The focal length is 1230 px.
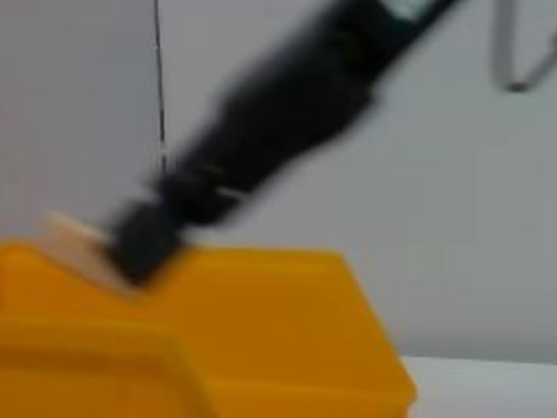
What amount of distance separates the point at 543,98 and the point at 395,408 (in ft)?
1.089

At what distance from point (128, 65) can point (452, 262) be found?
0.841ft

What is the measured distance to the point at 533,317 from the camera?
80.5cm

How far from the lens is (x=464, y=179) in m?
0.812

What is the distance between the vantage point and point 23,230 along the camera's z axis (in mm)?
736

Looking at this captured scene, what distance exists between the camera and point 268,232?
0.871 m

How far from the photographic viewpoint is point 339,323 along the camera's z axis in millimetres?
542

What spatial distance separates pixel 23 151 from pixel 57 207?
0.162ft

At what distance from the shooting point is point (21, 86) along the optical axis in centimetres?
73.4

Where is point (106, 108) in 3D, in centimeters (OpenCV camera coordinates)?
(-11.2, -6.6, 82.1)

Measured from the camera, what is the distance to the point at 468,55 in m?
0.800

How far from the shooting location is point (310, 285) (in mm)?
545

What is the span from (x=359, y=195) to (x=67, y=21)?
22.4cm

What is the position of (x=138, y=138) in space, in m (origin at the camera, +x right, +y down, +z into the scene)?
(-0.096, -0.048, 0.859)

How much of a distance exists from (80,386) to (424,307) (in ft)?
1.372

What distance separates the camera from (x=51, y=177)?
0.762 m

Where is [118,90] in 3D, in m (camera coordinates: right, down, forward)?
(-0.106, -0.080, 0.835)
